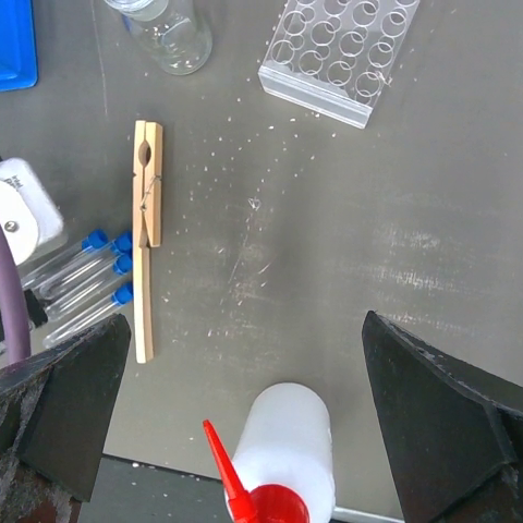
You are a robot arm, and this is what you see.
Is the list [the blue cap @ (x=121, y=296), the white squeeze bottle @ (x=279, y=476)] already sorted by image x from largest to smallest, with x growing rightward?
No.

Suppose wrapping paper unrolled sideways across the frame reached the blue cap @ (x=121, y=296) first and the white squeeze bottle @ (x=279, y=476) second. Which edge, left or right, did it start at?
Left.

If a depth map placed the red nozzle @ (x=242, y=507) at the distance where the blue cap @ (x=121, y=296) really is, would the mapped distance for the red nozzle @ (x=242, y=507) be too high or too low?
Too high.

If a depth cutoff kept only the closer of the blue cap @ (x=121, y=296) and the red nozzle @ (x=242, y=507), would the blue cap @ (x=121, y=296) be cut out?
Yes.

